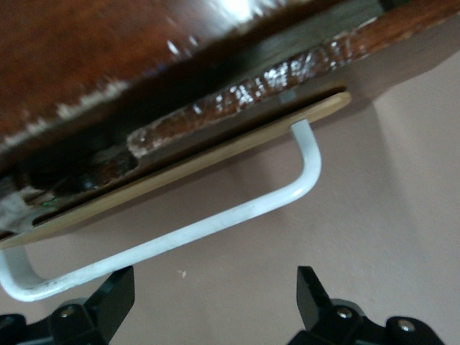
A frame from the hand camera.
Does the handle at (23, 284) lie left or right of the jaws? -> Going by the photo, left.
